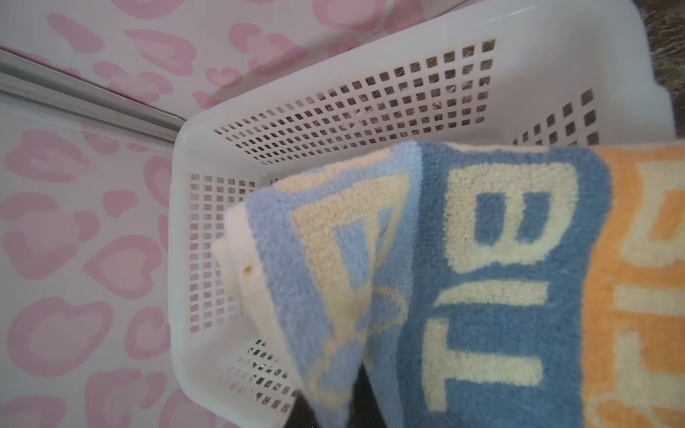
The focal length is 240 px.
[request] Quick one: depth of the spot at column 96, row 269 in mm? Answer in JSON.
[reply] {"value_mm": 267}
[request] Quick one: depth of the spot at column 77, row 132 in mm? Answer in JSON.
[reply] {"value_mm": 271}
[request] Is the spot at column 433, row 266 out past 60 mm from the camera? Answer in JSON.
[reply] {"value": true}
